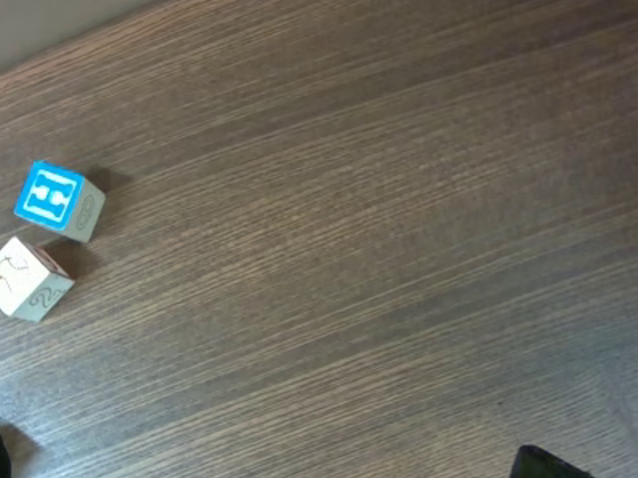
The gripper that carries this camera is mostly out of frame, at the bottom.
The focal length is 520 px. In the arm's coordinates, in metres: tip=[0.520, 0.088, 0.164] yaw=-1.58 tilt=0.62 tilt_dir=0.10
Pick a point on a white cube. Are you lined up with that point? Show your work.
White cube: pixel (24, 280)
Where the gripper would land if lowered vertically: (286, 411)
Offset right in the picture ≈ -0.130 m
Offset up in the picture ≈ 0.064 m
Picture right, in the arm's axes = (cos(yaw), sin(yaw)) = (cos(-1.58), sin(-1.58)) = (-0.009, -1.000)
Picture up, in the arm's axes = (-sin(yaw), cos(yaw)) = (1.000, -0.009)
Move = offset right * picture right + offset up * picture up = -0.130 * (-0.009, -1.000) + 0.064 * (1.000, -0.009) = (0.065, 0.129) m
Target = tip + move = (0.520, 0.088) + (0.065, 0.129) = (0.585, 0.217) m
Distance to move = sqrt(0.065^2 + 0.129^2) = 0.144 m
Lined up (within 0.02 m)? 0.144 >= 0.02, so no
